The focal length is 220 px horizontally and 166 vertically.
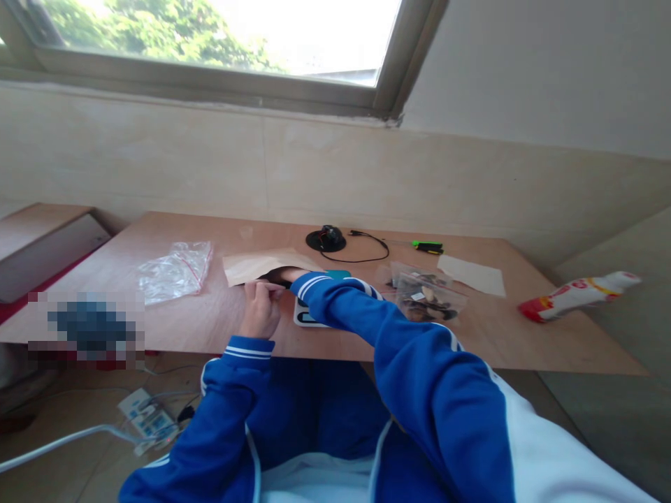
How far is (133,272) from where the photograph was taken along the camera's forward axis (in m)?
0.473

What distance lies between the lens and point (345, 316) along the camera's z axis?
0.934 feet

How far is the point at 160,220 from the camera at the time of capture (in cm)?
67.0

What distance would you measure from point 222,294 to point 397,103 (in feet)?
2.178

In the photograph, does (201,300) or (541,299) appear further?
(541,299)

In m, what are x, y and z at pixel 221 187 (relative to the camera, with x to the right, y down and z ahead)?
(-0.327, -0.243, 0.610)

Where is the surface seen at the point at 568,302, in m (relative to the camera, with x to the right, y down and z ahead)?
(0.453, 0.135, 0.481)

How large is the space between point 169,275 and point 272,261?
0.957ft

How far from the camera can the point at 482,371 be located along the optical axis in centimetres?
21.0

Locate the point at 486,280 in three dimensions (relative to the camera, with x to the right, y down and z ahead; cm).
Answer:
(41.1, 10.6, 65.6)

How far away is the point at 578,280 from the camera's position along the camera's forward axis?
480 mm

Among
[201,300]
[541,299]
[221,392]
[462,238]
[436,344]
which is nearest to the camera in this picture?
[436,344]

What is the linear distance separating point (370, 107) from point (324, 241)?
0.425 meters

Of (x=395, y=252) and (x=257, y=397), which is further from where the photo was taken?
(x=395, y=252)

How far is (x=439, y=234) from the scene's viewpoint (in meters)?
0.813

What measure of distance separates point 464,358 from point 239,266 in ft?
1.164

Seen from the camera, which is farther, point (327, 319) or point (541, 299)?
point (541, 299)

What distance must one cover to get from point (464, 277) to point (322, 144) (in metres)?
0.592

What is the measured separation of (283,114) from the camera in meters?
0.486

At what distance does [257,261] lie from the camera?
1.304 ft

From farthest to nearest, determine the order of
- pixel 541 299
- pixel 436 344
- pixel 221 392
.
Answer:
pixel 541 299 → pixel 221 392 → pixel 436 344

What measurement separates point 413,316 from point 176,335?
1.551 feet

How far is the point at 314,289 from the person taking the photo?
1.027 ft
